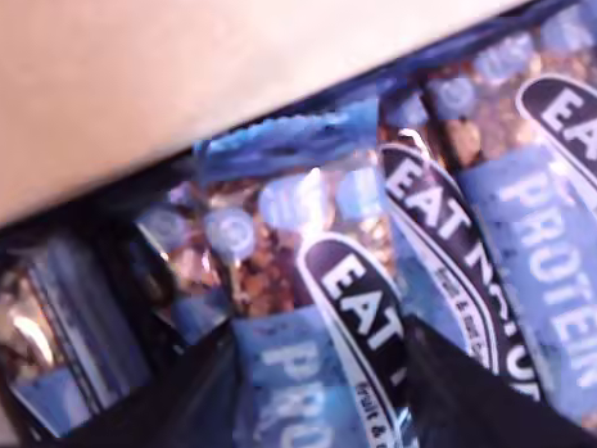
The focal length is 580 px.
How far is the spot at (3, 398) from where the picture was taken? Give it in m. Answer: 0.118 metres
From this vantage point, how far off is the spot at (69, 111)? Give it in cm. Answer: 8.2 centimetres
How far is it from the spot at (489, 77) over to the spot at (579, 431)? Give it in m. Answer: 0.077 metres
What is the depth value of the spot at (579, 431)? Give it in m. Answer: 0.083 metres
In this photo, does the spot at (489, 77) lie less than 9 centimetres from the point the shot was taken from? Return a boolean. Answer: false
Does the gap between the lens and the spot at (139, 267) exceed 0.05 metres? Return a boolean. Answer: true
